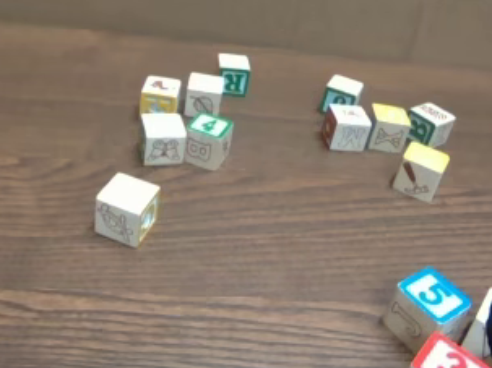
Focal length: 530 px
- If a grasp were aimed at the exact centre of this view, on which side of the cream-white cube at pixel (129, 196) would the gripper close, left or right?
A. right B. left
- A. right
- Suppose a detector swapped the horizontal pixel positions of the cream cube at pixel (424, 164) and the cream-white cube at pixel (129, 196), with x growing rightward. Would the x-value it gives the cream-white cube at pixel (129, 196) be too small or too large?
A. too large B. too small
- A. too large
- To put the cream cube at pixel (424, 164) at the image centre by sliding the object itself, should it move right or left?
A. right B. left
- B. left
